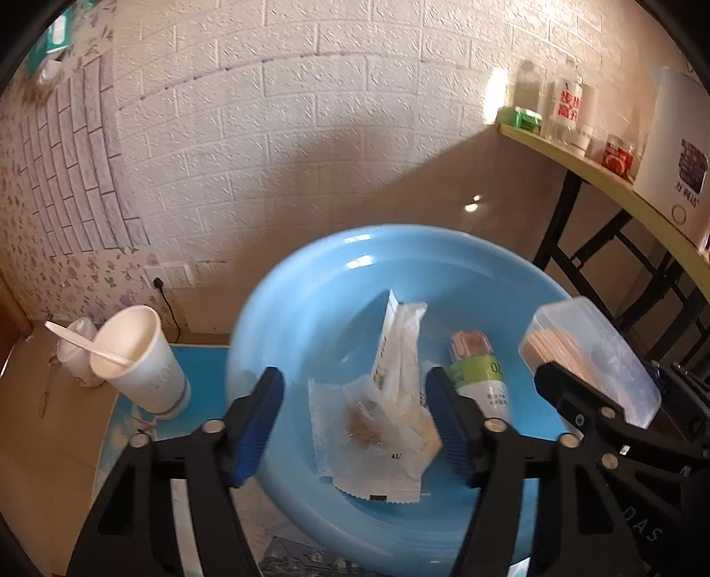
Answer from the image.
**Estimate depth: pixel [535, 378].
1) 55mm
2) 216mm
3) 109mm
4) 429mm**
3

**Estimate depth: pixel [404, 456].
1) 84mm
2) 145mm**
2

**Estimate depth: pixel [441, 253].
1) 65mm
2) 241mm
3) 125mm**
2

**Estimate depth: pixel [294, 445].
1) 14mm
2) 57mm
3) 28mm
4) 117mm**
4

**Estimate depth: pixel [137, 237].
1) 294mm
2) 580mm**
2

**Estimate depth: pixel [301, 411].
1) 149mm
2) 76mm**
1

